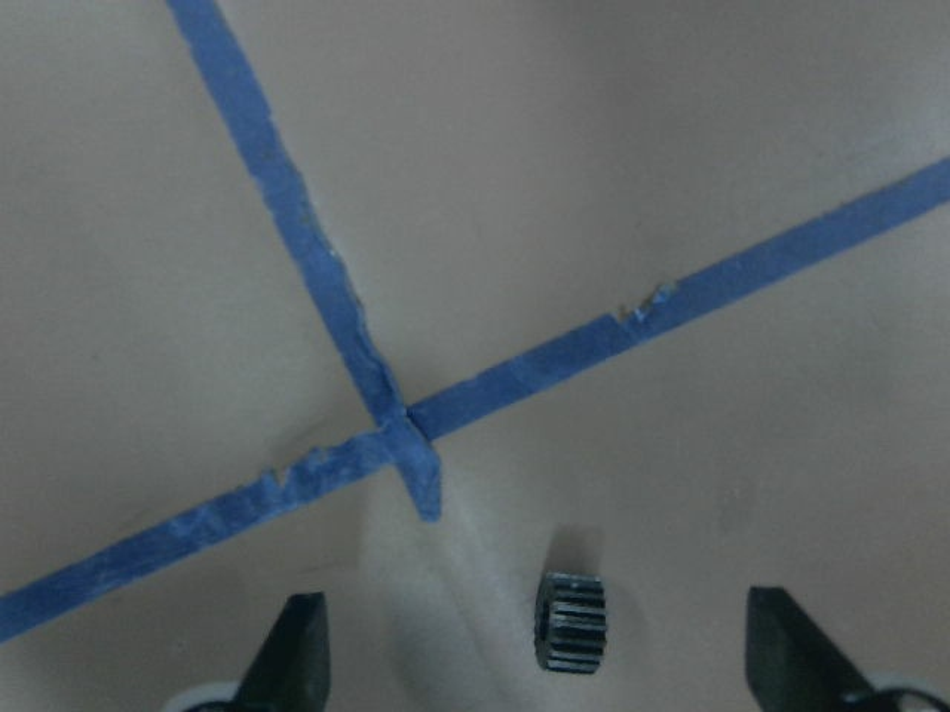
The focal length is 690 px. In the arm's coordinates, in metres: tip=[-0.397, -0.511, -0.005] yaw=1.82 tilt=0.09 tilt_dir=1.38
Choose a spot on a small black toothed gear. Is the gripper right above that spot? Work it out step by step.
Small black toothed gear: at (572, 607)
Going straight down, the gripper lands at: (529, 595)
Gap right in the image ≈ 0.008 m
Gap up in the image ≈ 0.001 m
Image right, in the arm's axes = (cos(yaw), sin(yaw)) = (cos(1.82), sin(1.82)) = (-0.247, 0.969)
Image up, in the arm's axes = (-sin(yaw), cos(yaw)) = (-0.969, -0.247)
Move = gap right * image right + gap up * image up = 0.008 * (-0.247, 0.969) + 0.001 * (-0.969, -0.247) = (-0.003, 0.008) m
Target = tip + move = (-0.397, -0.511) + (-0.003, 0.008) = (-0.400, -0.503) m
Distance to move = sqrt((-0.003)^2 + 0.008^2) = 0.009 m
Lined up (within 0.02 m)? 0.009 < 0.02, so yes
